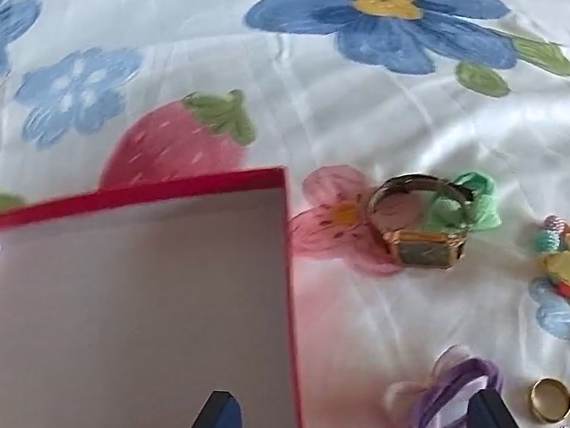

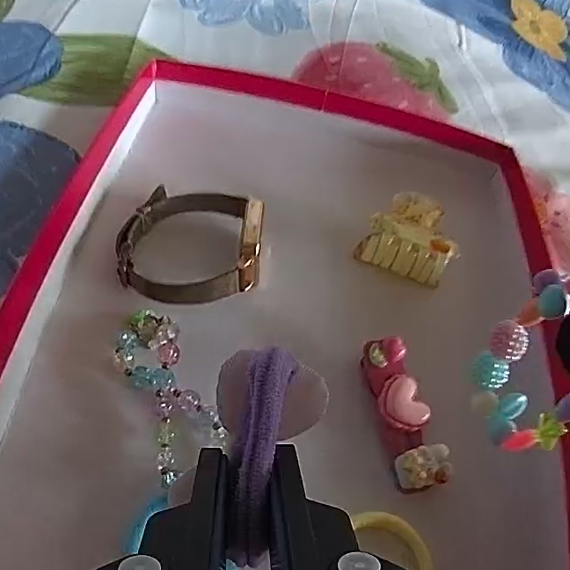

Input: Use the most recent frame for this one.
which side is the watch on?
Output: left
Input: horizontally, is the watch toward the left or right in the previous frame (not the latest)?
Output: right
